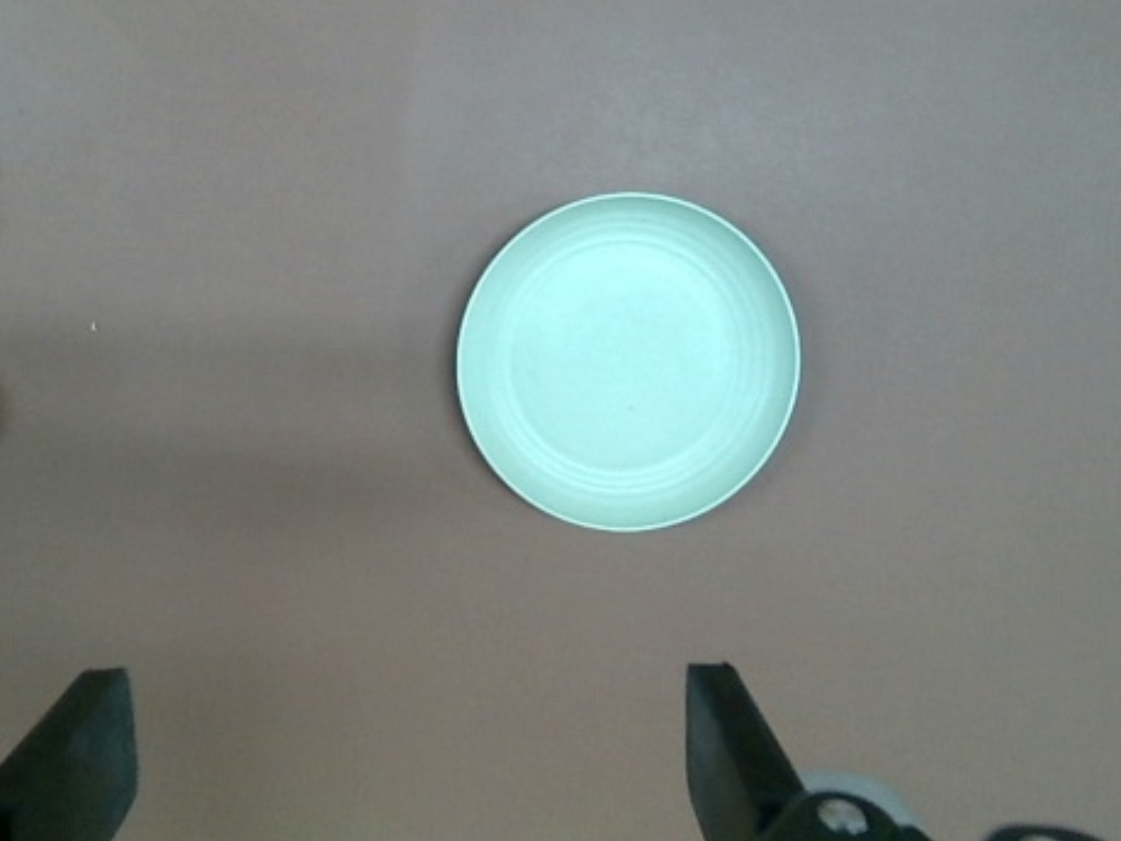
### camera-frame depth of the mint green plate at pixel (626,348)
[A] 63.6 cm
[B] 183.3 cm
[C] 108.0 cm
A

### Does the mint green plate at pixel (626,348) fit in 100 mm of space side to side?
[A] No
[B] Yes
A

